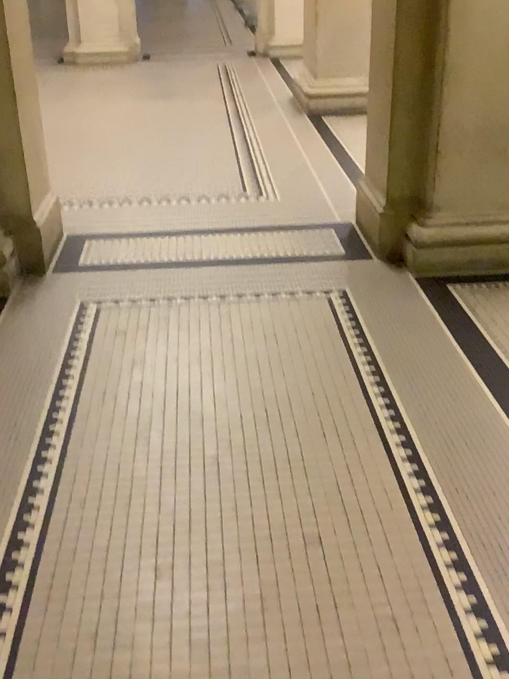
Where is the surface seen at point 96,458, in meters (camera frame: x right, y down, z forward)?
(-0.50, 0.38, 2.66)

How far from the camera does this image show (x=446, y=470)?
2.58m

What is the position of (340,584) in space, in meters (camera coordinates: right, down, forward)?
(0.22, 0.62, 2.13)

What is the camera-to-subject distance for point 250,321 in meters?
3.60

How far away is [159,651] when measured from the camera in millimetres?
1940

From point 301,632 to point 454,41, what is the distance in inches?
106

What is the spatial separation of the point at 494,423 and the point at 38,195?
8.40 feet

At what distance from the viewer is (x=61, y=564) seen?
2.22 metres

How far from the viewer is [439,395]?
3.01 metres

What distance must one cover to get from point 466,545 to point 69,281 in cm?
243

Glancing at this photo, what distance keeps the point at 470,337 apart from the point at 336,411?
2.79ft

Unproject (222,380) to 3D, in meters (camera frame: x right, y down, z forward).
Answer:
(-0.12, 0.15, 3.12)

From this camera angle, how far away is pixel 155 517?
2.39 meters

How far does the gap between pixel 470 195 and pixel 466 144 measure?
25 cm

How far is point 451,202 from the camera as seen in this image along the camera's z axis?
3.94 m

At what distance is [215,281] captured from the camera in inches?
158

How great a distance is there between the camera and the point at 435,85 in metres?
3.81

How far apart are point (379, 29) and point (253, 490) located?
2610 millimetres
